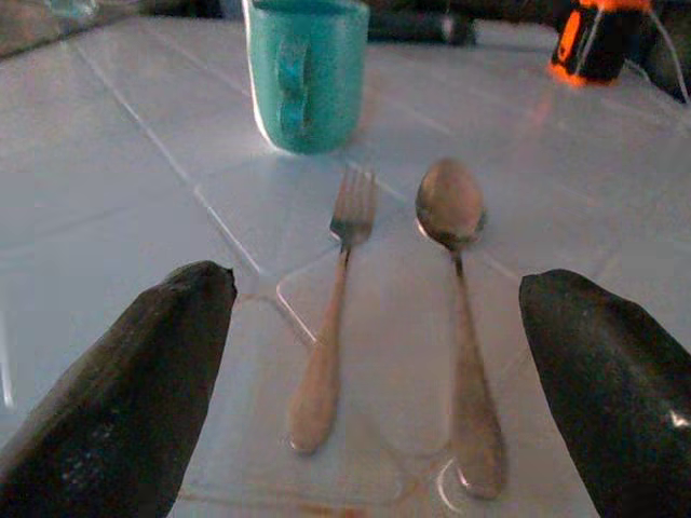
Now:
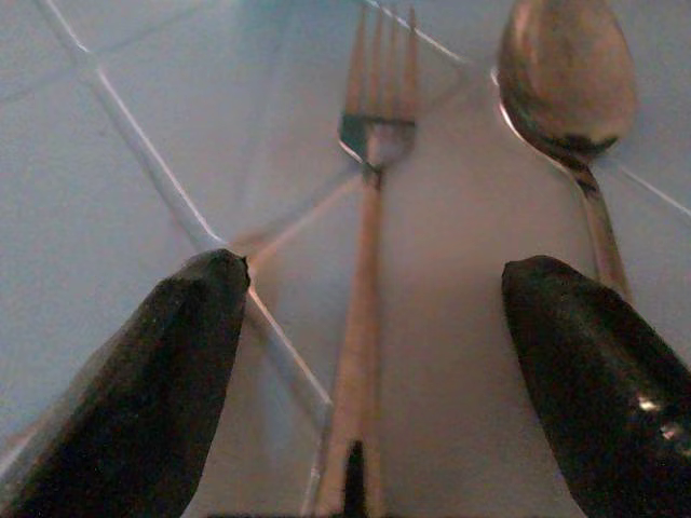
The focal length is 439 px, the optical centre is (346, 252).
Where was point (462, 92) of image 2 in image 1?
[397, 212]
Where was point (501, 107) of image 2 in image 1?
[417, 220]
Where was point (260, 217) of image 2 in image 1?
[287, 263]
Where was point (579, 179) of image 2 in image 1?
[453, 256]
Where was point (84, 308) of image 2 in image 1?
hidden
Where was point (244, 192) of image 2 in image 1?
[278, 252]
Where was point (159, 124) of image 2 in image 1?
[232, 218]
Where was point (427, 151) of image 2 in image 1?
[375, 238]
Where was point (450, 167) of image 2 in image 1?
[386, 246]
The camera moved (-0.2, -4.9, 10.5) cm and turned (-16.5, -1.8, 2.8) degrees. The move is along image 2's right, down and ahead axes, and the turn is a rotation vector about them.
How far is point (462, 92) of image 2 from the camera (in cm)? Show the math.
Match in image 1: (397, 212)
Lens distortion: small
With the camera's turn undone = (397, 212) rotated by (16.5, 1.8, -2.8) degrees = (410, 74)
Parallax in x = 410 - 462 = -52 px
Pixels from centre = 410 - 346 = 64 px
Depth = (focal length * move right - pixels from centre * move ahead) / parallax = (439 * (-0.2) - 64 * 10.5) / (-52) = (-87.8 - 672) / (-52) = -759.8 / (-52) = 14.6 cm
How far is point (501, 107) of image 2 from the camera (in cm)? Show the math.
Match in image 1: (417, 220)
Lens distortion: small
With the camera's turn undone = (417, 220) rotated by (16.5, 1.8, -2.8) degrees = (432, 82)
Parallax in x = 432 - 501 = -69 px
Pixels from centre = 432 - 346 = 86 px
Depth = (focal length * move right - pixels from centre * move ahead) / parallax = (439 * (-0.2) - 86 * 10.5) / (-69) = (-87.8 - 903) / (-69) = -990.8 / (-69) = 14.4 cm
